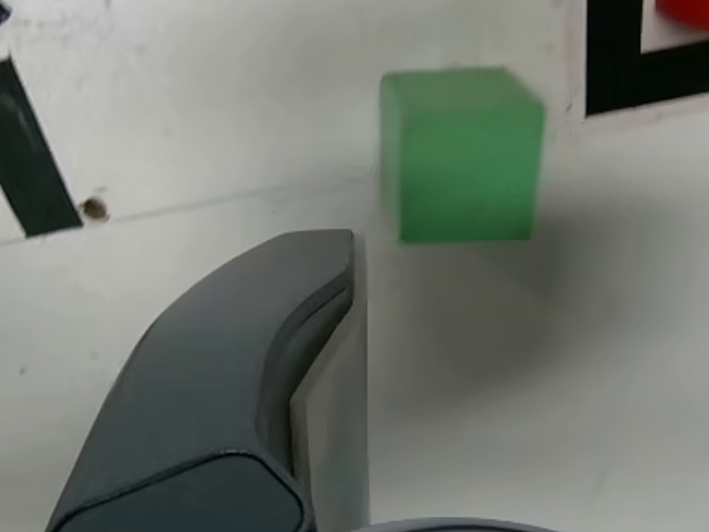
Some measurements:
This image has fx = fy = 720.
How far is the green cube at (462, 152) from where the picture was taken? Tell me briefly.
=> The depth of the green cube at (462, 152) is 19.7cm.
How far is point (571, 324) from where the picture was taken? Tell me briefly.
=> The depth of point (571, 324) is 28.1cm.
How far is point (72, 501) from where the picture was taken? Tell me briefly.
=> The depth of point (72, 501) is 7.1cm.
